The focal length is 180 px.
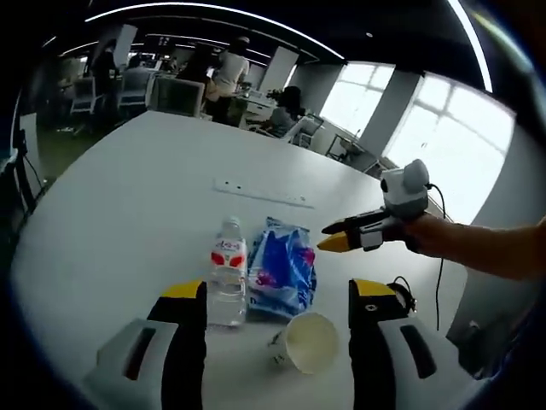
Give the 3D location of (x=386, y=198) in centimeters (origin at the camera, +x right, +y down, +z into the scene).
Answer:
(17.3, -0.8, 24.9)

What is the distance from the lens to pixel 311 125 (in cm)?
288.4

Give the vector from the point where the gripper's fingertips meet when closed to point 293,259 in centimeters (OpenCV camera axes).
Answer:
(2.9, 4.4, 17.4)

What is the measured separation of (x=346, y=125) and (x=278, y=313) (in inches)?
154.51

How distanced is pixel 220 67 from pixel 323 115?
2958 mm

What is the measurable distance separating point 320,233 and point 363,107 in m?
3.597

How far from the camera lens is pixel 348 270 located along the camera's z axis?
37.2 cm

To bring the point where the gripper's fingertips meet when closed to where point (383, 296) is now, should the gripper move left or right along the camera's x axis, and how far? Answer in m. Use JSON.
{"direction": "right", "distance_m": 0.062}

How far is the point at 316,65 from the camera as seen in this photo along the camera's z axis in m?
4.562

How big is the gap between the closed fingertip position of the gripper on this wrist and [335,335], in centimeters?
12.3

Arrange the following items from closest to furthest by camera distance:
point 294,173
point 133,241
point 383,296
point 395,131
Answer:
point 383,296, point 133,241, point 294,173, point 395,131

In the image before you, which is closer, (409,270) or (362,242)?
(362,242)

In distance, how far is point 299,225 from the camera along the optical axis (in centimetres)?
43.9

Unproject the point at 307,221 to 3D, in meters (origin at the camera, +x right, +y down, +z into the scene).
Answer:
(0.078, 0.046, 0.463)

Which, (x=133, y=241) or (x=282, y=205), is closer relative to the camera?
(x=133, y=241)

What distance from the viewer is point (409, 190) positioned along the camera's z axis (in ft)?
0.660

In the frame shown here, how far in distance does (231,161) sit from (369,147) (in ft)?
9.530

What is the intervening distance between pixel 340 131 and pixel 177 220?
12.289 feet

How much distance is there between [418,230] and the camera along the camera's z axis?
20.4cm

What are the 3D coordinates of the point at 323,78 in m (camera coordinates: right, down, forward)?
(1.341, -3.628, 4.168)

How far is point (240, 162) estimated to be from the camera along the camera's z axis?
1.900 ft

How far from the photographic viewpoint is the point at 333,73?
376.9cm

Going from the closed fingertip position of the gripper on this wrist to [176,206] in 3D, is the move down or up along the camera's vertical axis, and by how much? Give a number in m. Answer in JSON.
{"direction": "up", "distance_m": 0.045}

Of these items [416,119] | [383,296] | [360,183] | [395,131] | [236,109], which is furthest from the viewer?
[236,109]

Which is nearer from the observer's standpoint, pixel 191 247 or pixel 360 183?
pixel 191 247

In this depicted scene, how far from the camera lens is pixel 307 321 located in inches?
6.44

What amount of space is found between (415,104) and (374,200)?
8.118 feet
